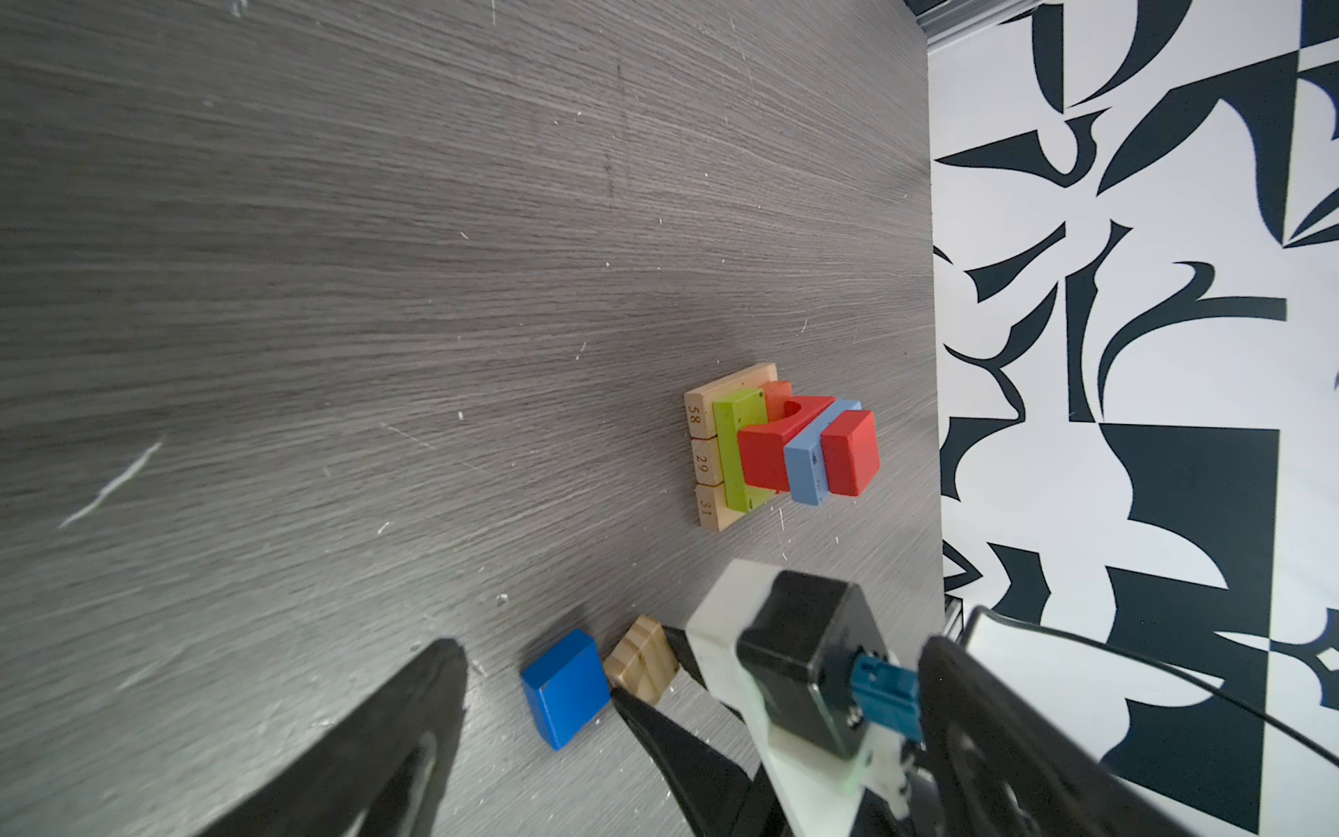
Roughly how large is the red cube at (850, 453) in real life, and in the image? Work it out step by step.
True size ≈ 3.8 cm
Edge pixels: (845, 412), (857, 496)
Apparent size = √((857 − 845)² + (496 − 412)²) = 85 px
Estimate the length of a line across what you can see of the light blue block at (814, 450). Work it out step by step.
True size ≈ 5.3 cm
Edge pixels: (795, 500), (832, 404)
Apparent size = √((832 − 795)² + (500 − 404)²) = 103 px
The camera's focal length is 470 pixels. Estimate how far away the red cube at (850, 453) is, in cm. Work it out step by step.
Distance from the camera = focal length × true size ÷ apparent size = 470 × 3.8 ÷ 85 = 21.0 cm
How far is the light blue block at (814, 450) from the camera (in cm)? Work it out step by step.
Distance from the camera = focal length × true size ÷ apparent size = 470 × 5.3 ÷ 103 = 24.2 cm
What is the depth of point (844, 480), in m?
0.219
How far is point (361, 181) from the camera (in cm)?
15.2
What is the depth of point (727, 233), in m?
0.289
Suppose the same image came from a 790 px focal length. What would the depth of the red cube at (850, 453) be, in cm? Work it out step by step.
Distance from the camera = focal length × true size ÷ apparent size = 790 × 3.8 ÷ 85 = 35.3 cm
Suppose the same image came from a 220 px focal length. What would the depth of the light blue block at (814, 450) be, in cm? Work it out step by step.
Distance from the camera = focal length × true size ÷ apparent size = 220 × 5.3 ÷ 103 = 11.3 cm
